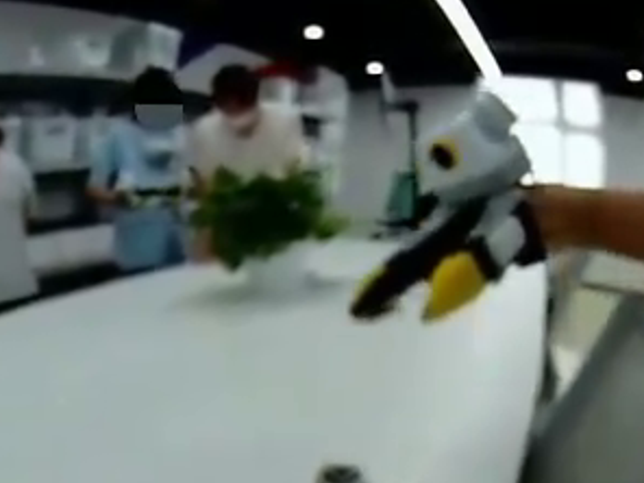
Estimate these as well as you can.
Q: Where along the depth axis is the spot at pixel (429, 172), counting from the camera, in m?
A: 0.376 meters
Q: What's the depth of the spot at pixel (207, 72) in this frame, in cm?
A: 385.2 centimeters
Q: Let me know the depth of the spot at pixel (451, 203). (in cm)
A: 38.2 centimeters
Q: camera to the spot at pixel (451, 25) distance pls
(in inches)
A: 178.8 inches
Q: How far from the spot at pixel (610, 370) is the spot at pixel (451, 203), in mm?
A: 218 millimeters
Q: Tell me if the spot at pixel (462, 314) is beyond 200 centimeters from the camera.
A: no
